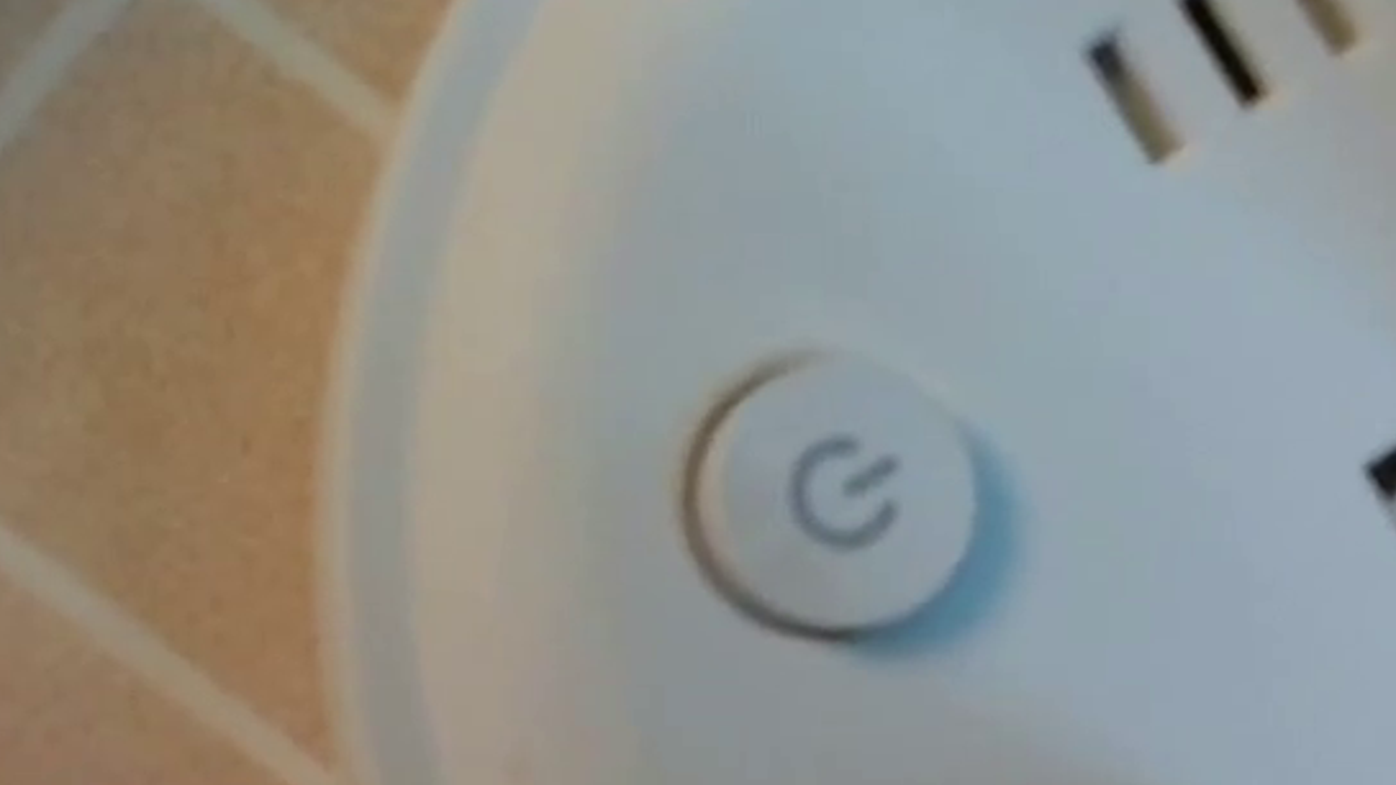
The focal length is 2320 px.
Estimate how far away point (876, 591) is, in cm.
11.9
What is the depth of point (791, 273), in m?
0.121
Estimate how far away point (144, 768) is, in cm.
14.5
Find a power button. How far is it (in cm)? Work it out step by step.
Pixel: (832, 473)
Endpoints: (691, 496), (978, 496)
Size in pixels = 978 - 691 = 287 px
True size ≈ 1.5 cm
Depth = focal length × true size / size in pixels = 2320 × 1.5 / 287 = 12.1 cm
